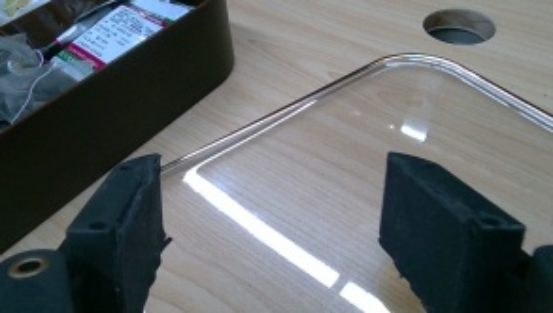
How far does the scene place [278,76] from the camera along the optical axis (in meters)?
0.297

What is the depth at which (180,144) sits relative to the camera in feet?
0.843

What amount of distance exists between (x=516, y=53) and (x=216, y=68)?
8.12 inches

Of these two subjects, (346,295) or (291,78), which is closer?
(346,295)

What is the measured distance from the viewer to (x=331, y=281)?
0.194 meters

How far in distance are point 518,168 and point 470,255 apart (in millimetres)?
184

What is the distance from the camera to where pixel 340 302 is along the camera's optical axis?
187 mm

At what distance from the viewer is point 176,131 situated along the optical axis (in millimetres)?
266

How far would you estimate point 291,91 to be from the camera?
0.934 feet

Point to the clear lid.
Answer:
(442,153)

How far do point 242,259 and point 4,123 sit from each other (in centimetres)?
15.7

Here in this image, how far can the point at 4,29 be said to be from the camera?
26.8cm

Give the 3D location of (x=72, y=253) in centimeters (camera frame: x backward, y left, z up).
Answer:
(-6.5, 3.4, -1.6)

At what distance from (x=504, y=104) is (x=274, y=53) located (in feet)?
0.514

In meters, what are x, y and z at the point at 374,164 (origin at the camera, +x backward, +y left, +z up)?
(-0.239, -0.055, -0.005)

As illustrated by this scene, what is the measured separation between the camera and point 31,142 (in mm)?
192

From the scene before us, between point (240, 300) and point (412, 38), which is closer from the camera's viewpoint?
point (240, 300)
